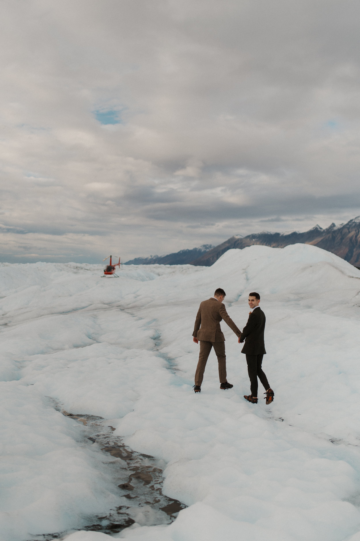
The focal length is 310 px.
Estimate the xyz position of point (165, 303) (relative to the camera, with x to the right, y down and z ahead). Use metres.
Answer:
(-1.35, 3.16, 30.14)

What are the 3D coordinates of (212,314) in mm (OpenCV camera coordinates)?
(944, 1309, 9203)

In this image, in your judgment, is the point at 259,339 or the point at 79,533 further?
the point at 259,339

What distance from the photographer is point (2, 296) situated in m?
49.5

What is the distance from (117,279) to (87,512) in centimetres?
4695

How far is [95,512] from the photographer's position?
4344mm

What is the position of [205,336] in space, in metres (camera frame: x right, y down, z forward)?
(0.74, 1.94, 9.18)

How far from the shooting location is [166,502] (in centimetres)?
476

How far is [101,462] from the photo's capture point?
18.8ft

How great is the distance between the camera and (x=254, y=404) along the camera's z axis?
28.4ft

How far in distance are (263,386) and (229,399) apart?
1650 mm

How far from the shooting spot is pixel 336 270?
27328 mm

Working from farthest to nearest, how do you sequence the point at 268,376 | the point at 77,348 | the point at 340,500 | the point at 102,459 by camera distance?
1. the point at 77,348
2. the point at 268,376
3. the point at 102,459
4. the point at 340,500

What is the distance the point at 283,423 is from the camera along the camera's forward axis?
7.77 meters

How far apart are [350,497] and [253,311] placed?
459cm

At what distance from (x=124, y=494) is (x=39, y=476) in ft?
4.36

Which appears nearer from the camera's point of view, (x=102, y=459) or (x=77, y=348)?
(x=102, y=459)

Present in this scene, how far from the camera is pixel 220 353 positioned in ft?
30.4

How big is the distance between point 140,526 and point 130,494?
874mm

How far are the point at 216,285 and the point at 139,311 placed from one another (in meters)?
11.1

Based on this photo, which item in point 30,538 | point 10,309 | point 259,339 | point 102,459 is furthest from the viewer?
point 10,309

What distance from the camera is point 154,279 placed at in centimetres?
4369

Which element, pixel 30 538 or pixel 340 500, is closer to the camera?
pixel 30 538
